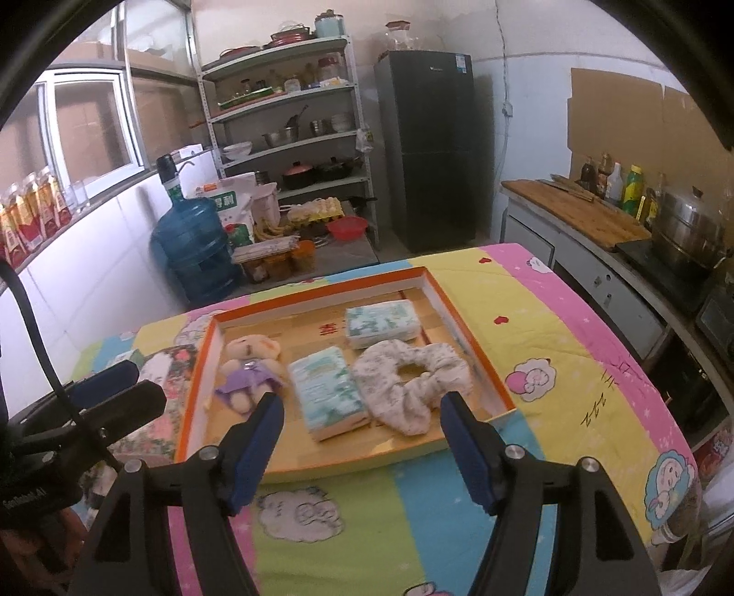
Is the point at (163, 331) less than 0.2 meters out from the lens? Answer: Nope
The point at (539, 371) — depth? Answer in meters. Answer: Looks like 0.250 meters.
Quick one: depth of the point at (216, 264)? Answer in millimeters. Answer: Approximately 945 millimeters.
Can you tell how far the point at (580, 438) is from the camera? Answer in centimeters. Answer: I'd say 18.5 centimeters.
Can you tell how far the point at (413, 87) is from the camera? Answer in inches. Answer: Maybe 49.2 inches.
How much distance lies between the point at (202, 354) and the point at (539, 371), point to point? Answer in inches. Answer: That's roughly 14.9 inches.
